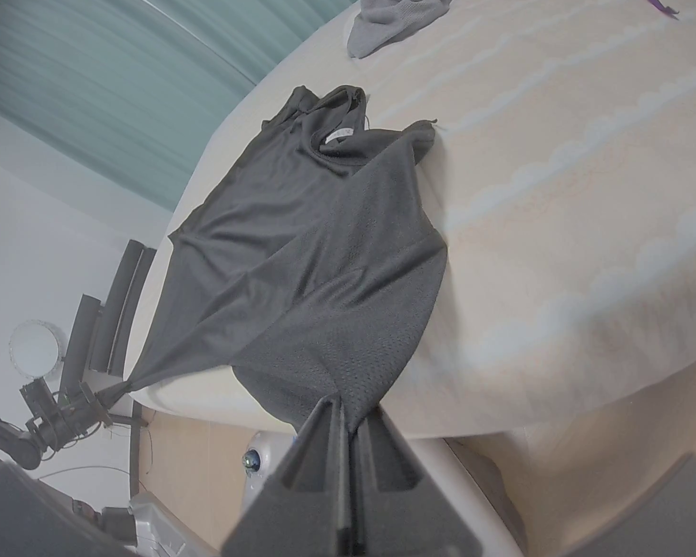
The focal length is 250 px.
Operator: How far is pixel (331,180) from pixel (354,81)? I need it in metres. Leave out the unit.
Robot: 0.199
Operator: Which has the lower depth value, pixel (331,180) or pixel (531,216)?
Robot: pixel (531,216)
Operator: What's the distance from my viewpoint to pixel (354,81)? I need it in metres. Leave out the unit.
Robot: 0.291
Operator: Estimate the camera's range to pixel (388,346). I need it in metres. Leave out the unit.
Robot: 0.116
Operator: Please tell me the depth of pixel (487,270) as seen from the camera. I need it in metres. Leave out the unit.
Robot: 0.118
Operator: Has pixel (414,390) got more than 0.073 metres of space between it and the camera? Return a boolean.
Robot: True
Operator: What depth would a depth sensor at the camera report for pixel (477,372)? I need it in metres. Leave out the unit.
Robot: 0.109
